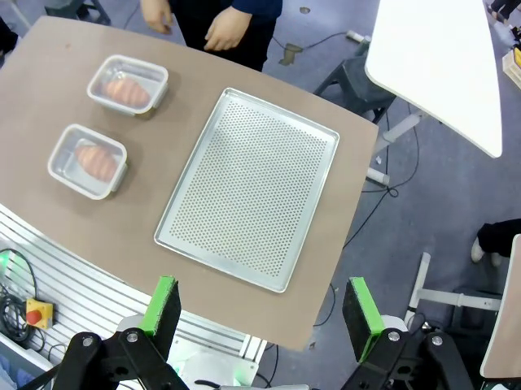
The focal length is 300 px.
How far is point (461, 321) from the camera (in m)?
1.506
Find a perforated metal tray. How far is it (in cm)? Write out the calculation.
Position in the image: (251, 186)
Edge pixels: (217, 269), (284, 109)
Size in pixels = √((284 - 217)² + (269 - 109)²) = 173 px
Real size ≈ 40.7 cm
Depth = focal length × real size / size in pixels = 300 × 40.7 / 173 = 70.6 cm
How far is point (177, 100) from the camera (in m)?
0.676
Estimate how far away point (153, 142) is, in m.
0.652
